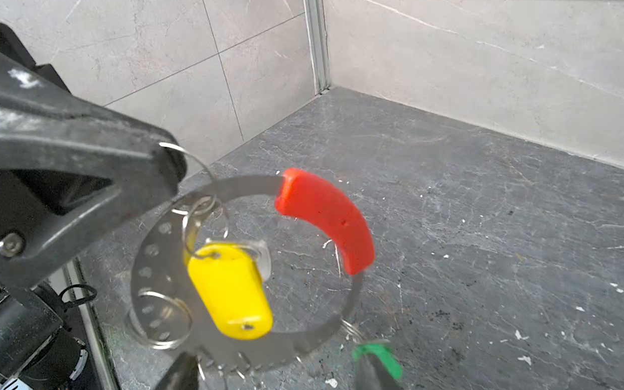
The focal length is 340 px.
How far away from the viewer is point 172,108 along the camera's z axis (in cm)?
70.6

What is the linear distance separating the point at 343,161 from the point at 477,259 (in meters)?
0.28

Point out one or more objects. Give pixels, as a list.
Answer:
- yellow-tagged key (231,290)
- keyring (151,261)
- red sleeve (325,217)
- green tag (380,355)

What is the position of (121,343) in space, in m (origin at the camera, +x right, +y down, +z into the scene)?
(-0.261, 0.188, 0.446)

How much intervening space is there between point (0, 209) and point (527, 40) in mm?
694

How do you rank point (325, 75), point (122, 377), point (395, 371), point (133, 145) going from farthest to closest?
point (325, 75) > point (122, 377) > point (395, 371) > point (133, 145)

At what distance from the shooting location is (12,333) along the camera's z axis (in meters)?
0.33

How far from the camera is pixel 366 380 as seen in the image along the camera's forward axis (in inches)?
3.20

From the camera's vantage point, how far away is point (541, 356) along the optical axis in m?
0.38

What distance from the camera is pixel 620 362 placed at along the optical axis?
371 millimetres

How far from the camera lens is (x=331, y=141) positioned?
2.360 ft

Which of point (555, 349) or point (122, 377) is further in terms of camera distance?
point (122, 377)

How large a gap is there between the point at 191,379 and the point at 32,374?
1.389 feet

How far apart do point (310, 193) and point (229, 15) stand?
2.375 feet

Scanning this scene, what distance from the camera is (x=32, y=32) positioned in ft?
1.64

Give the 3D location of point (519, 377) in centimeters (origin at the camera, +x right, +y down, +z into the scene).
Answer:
(20.3, 16.7, 37.0)

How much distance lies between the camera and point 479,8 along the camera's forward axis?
59.8 cm

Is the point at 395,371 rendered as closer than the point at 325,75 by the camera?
Yes
